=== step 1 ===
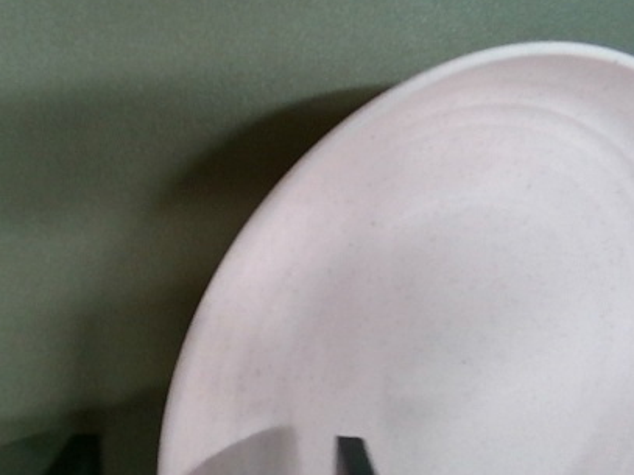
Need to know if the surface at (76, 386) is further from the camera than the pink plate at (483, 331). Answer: no
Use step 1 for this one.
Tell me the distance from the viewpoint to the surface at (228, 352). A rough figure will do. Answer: ~15 cm
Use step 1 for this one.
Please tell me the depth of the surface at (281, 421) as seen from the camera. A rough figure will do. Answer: ~16 cm
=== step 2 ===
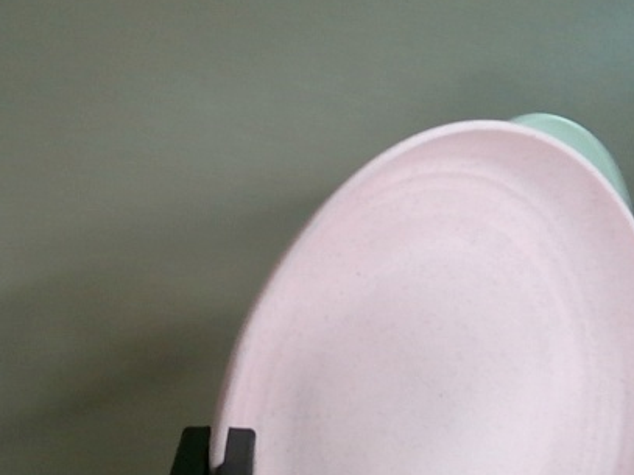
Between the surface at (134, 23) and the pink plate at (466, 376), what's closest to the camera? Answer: the pink plate at (466, 376)
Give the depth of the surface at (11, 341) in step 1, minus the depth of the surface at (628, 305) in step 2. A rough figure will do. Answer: -8 cm
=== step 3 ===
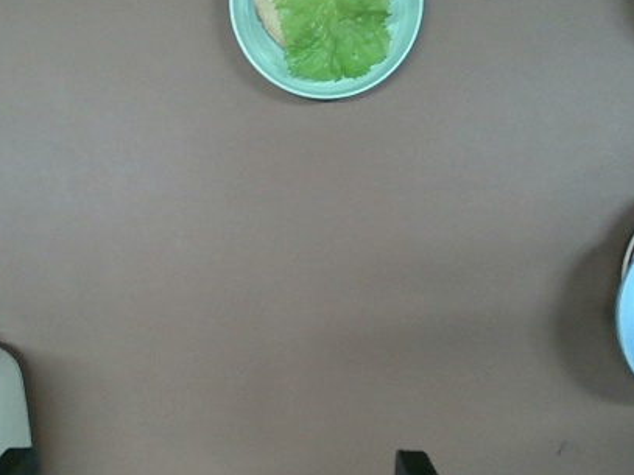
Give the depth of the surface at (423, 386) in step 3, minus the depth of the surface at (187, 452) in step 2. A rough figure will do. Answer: 55 cm
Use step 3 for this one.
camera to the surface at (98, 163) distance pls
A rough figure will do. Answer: ~63 cm
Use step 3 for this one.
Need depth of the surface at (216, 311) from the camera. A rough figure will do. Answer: ~66 cm
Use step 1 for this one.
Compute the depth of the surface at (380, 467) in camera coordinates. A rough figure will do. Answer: ~18 cm
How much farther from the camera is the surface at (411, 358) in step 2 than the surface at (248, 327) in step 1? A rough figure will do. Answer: 4 cm
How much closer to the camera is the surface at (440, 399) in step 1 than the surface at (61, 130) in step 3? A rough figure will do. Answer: 44 cm
